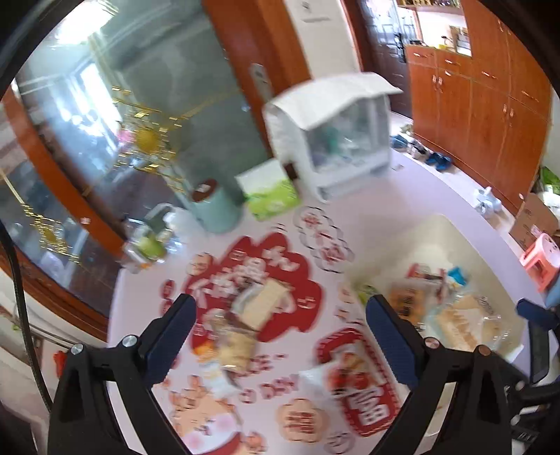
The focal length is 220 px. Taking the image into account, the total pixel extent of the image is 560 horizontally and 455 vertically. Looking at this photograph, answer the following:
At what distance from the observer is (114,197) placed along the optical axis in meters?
0.533

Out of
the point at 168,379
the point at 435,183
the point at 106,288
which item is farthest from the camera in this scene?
the point at 106,288

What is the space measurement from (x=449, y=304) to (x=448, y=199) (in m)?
0.314

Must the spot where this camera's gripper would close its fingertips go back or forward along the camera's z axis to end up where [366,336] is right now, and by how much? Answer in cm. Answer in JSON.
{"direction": "forward", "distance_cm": 19.8}

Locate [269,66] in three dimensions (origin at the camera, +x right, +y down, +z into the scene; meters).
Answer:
(-0.023, -0.442, 0.428)

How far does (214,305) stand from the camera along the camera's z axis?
0.469 metres

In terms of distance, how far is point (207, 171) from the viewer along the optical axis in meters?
0.605

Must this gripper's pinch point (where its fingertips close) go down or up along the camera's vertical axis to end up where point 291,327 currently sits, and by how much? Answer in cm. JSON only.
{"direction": "down", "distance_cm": 13.7}

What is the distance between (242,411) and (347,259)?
37.6 cm

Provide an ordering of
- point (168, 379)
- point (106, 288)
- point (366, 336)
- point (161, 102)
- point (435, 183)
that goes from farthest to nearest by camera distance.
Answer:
point (106, 288), point (435, 183), point (161, 102), point (168, 379), point (366, 336)

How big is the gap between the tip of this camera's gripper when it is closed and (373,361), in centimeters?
28.9

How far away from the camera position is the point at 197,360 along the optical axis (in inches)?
15.28

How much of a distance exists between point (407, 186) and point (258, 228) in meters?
0.436

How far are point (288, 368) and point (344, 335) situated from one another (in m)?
0.116

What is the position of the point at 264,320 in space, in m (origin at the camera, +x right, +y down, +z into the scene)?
(-0.029, 0.164, 0.403)

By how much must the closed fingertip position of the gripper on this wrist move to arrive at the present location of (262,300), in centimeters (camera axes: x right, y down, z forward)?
(-3.2, 9.4, 29.5)

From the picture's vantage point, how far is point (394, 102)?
2.203m

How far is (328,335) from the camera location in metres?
0.354

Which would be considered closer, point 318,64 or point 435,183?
point 318,64

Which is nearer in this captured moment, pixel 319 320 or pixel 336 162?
pixel 319 320

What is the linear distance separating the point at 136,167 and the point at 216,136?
0.835 ft

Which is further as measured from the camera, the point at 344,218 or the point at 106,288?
the point at 106,288

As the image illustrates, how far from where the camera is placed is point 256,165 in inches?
25.42

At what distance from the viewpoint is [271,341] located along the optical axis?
379 mm

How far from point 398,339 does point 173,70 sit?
0.638 m

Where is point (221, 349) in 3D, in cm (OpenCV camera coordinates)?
(-10.6, 20.7, 34.9)

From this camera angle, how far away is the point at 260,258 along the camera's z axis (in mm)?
517
